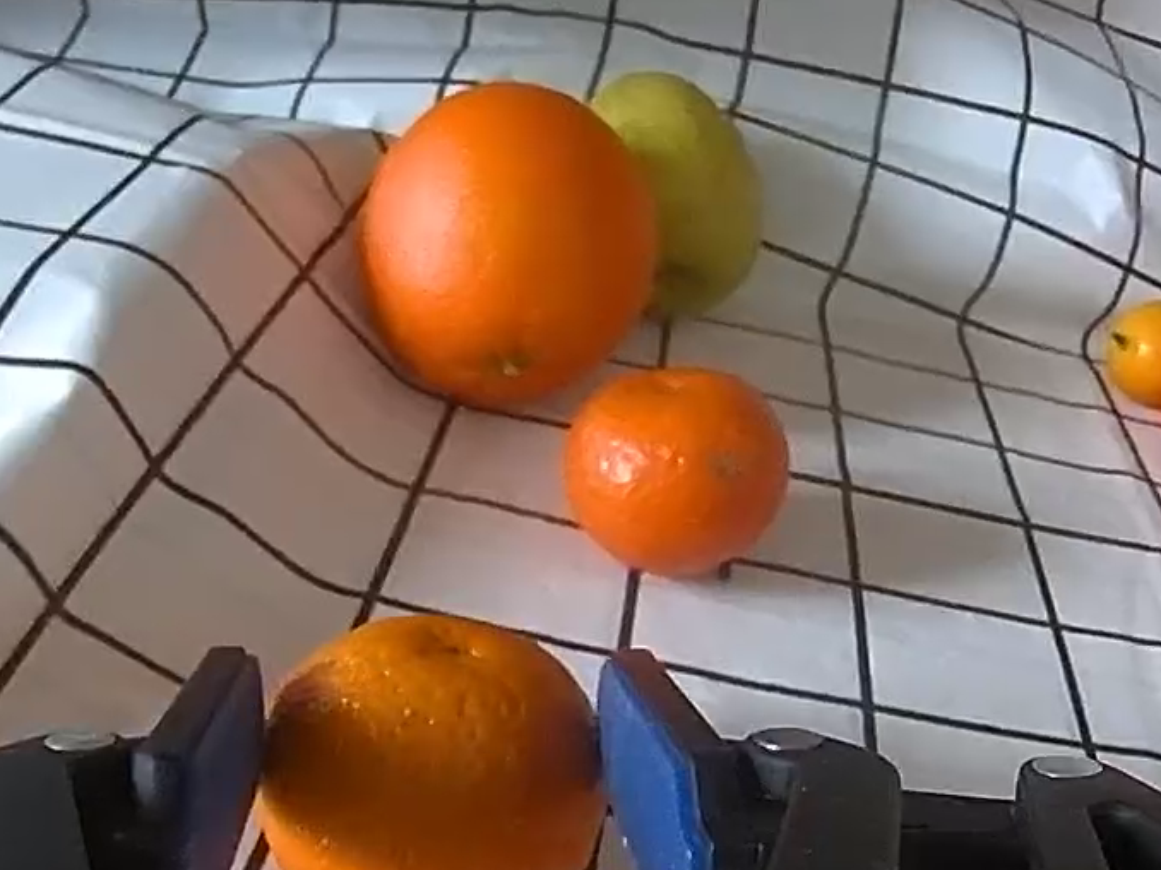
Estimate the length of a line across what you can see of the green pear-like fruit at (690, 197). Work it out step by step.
Physical size ~ 6.6 cm
Edges: (655, 72), (721, 302)
Size in the image = sqrt((721 - 655)**2 + (302 - 72)**2) = 239 px
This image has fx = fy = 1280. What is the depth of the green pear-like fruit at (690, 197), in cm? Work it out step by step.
Distance from the camera = focal length * physical size / size in the image = 1280 * 6.6 / 239 = 35.3 cm
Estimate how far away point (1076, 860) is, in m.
0.08
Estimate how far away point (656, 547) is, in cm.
23.8
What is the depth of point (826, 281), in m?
0.38
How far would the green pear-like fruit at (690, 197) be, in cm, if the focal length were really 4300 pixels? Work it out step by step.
Distance from the camera = focal length * physical size / size in the image = 4300 * 6.6 / 239 = 118.7 cm
